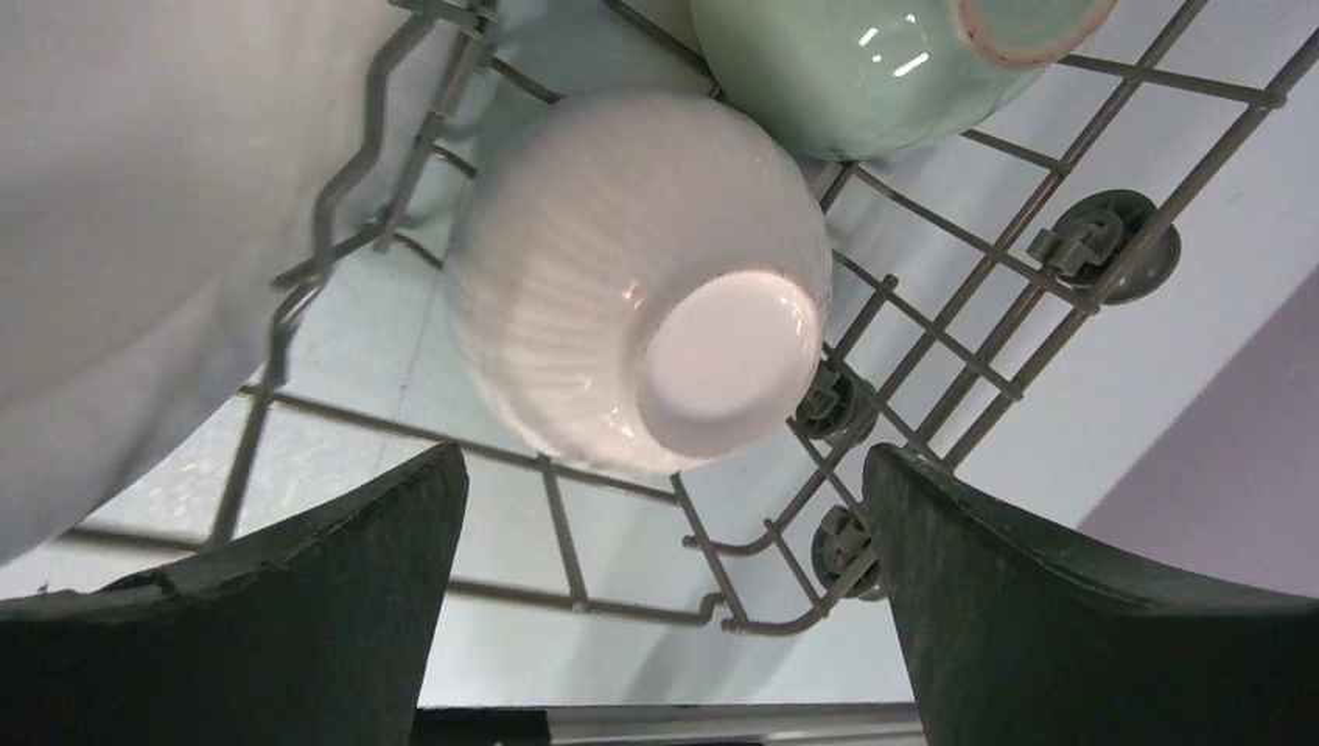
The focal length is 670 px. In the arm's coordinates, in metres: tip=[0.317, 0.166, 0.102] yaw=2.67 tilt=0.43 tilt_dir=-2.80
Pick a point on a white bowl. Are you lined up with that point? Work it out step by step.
White bowl: pixel (636, 280)
Spot straight below the gripper: (643, 415)
Gap right in the picture ~ 0.002 m
Gap up in the picture ~ 0.031 m
Picture right, in the arm's axes = (cos(yaw), sin(yaw)) = (cos(2.67), sin(2.67)) = (-0.891, 0.454)
Picture up, in the arm's axes = (-sin(yaw), cos(yaw)) = (-0.454, -0.891)
Move = gap right * picture right + gap up * picture up = 0.002 * (-0.891, 0.454) + 0.031 * (-0.454, -0.891) = (-0.016, -0.027) m
Target = tip + move = (0.317, 0.166) + (-0.016, -0.027) = (0.301, 0.139) m
Distance to move = sqrt((-0.016)**2 + (-0.027)**2) = 0.031 m
Lined up (within 0.02 m)? 0.031 >= 0.02, so no
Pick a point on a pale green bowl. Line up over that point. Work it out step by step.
Pale green bowl: pixel (870, 64)
Spot straight below the gripper: (643, 415)
Gap right in the picture ~ 0.056 m
Gap up in the picture ~ 0.073 m
Picture right, in the arm's axes = (cos(yaw), sin(yaw)) = (cos(2.67), sin(2.67)) = (-0.891, 0.454)
Picture up, in the arm's axes = (-sin(yaw), cos(yaw)) = (-0.454, -0.891)
Move = gap right * picture right + gap up * picture up = 0.056 * (-0.891, 0.454) + 0.073 * (-0.454, -0.891) = (-0.083, -0.040) m
Target = tip + move = (0.317, 0.166) + (-0.083, -0.040) = (0.234, 0.126) m
Distance to move = sqrt((-0.083)**2 + (-0.040)**2) = 0.092 m
Lined up before moving (within 0.02 m)? 0.092 >= 0.02, so no
